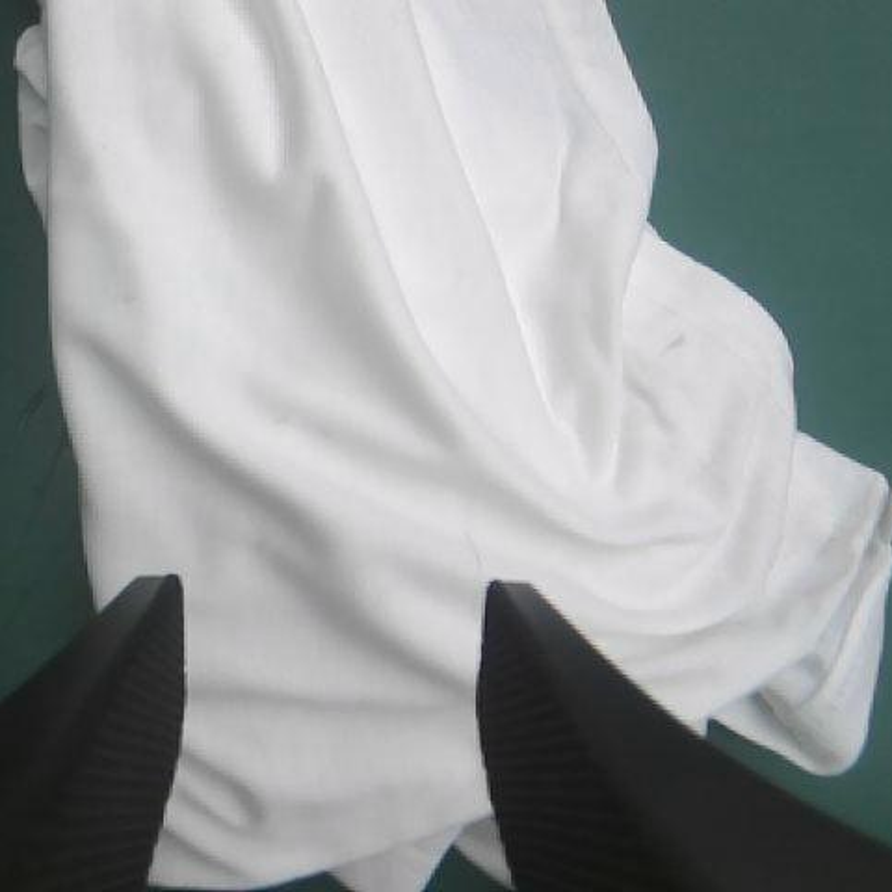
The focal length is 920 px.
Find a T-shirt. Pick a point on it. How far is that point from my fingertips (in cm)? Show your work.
Where the fingertips would meet: pixel (333, 644), depth: about 12.2 cm
T-shirt: pixel (346, 372), depth: about 26.8 cm
Forward = object depth - fingertip depth = 26.8 - 12.2 = 14.6 cm
Right of the fingertips: about 0.5 cm
Down from the fingertips: about -4.1 cm
Straight-line distance = sqrt(forward^2 + right^2 + down^2) = sqrt(14.6^2 + 0.5^2 + (-4.1)^2) = 15.2 cm
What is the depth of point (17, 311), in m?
0.287
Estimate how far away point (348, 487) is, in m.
0.265
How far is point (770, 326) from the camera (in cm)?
31.6
